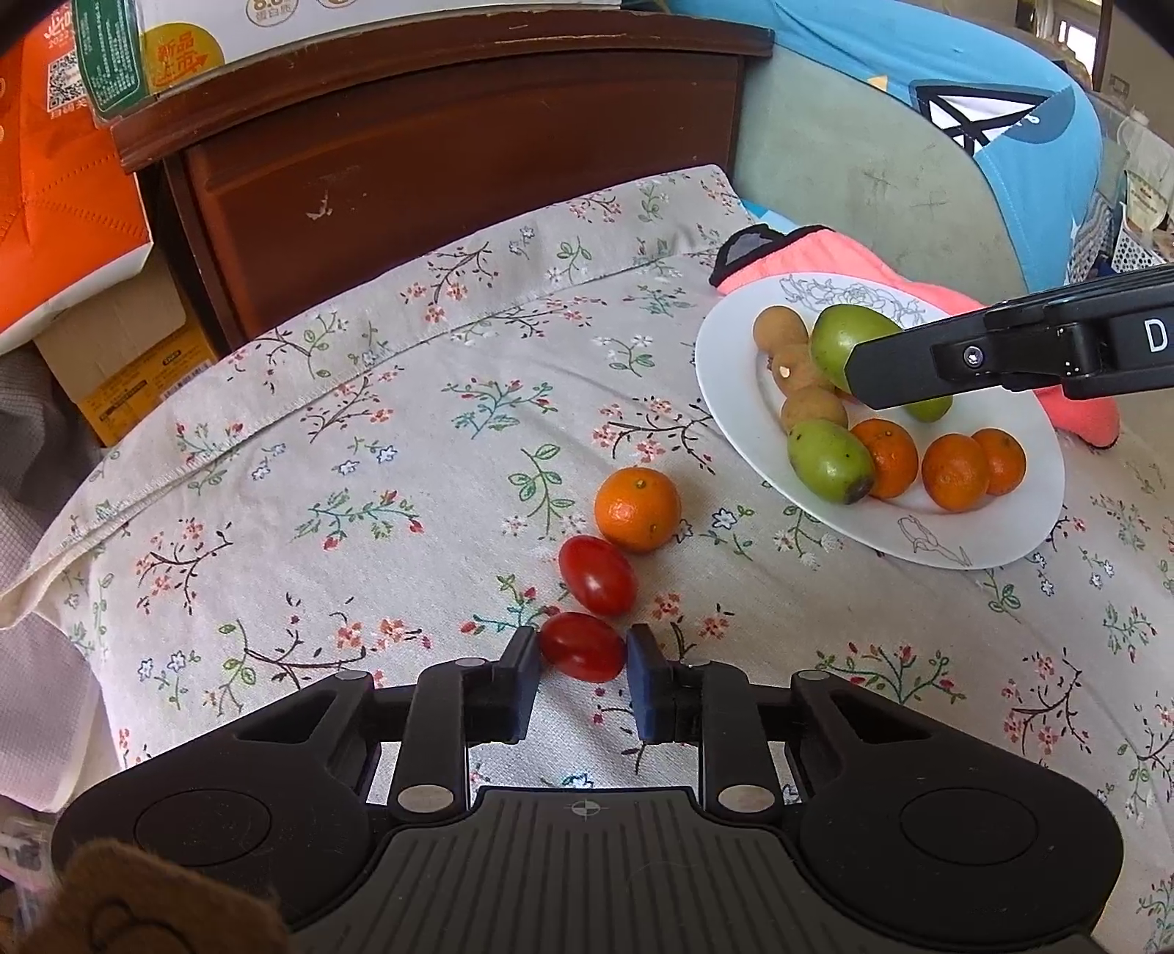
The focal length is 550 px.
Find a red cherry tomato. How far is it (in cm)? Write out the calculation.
Position in the image: (582, 646)
Edge pixels: (575, 679), (589, 614)
Apparent size = sqrt((589 - 575)**2 + (679 - 614)**2) = 66 px
Real size ~ 2.0 cm
Distance from the camera = focal length * real size / apparent size = 550 * 2.0 / 66 = 16.7 cm
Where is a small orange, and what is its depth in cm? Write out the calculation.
Position in the image: (637, 509)
Edge pixels: (593, 510), (682, 510)
Apparent size = 682 - 593 = 89 px
Real size ~ 3.0 cm
Distance from the camera = focal length * real size / apparent size = 550 * 3.0 / 89 = 18.5 cm
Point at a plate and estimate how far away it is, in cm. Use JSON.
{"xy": [976, 544], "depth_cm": 18.1}
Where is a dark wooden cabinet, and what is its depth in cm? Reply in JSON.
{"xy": [441, 169], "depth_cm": 27.5}
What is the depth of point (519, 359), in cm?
27.0
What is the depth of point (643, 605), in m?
0.184
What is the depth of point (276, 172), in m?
0.213
